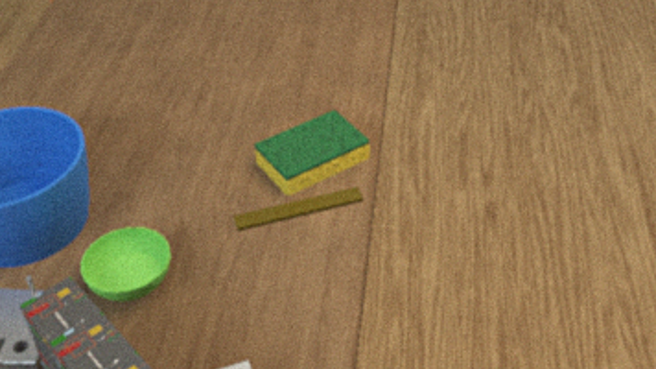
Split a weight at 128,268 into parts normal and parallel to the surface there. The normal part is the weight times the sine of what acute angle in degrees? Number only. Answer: 90
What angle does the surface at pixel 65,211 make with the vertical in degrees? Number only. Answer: 9
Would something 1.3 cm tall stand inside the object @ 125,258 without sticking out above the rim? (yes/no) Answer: Yes
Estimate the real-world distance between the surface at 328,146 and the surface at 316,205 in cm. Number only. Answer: 7.6
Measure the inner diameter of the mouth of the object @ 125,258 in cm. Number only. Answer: 8.2
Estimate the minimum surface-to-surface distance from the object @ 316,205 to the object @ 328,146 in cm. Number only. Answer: 1.4
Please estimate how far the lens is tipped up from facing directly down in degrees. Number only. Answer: 48
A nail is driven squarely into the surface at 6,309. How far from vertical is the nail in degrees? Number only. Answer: 0
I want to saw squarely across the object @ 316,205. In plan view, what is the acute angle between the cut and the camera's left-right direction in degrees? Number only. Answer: 75
